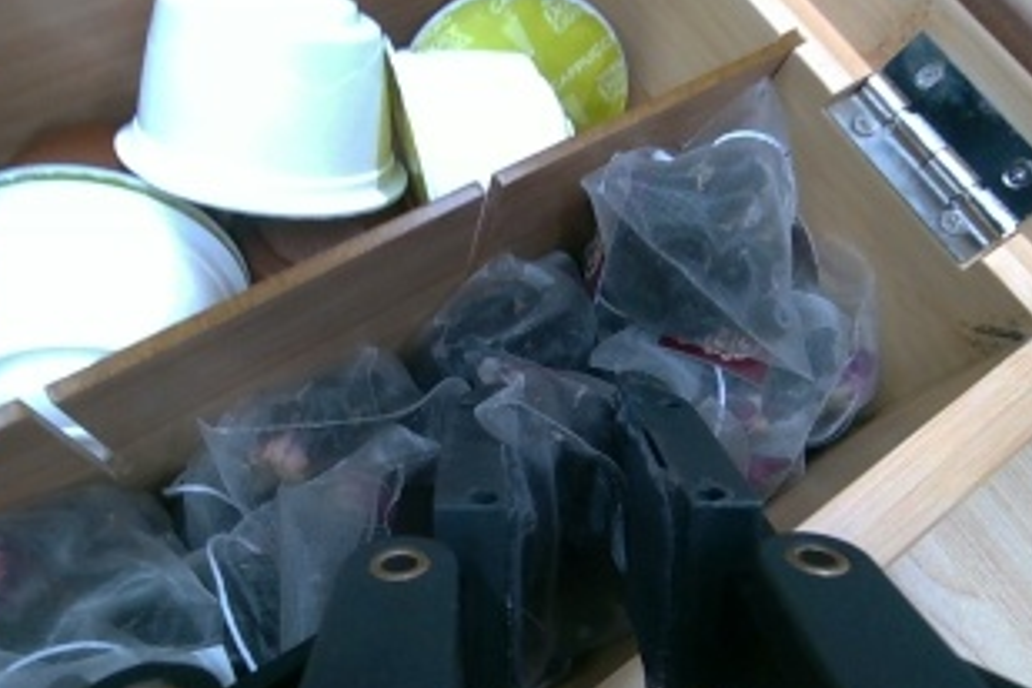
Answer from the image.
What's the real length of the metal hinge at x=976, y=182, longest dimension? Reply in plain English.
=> Probably 3.7 centimetres.
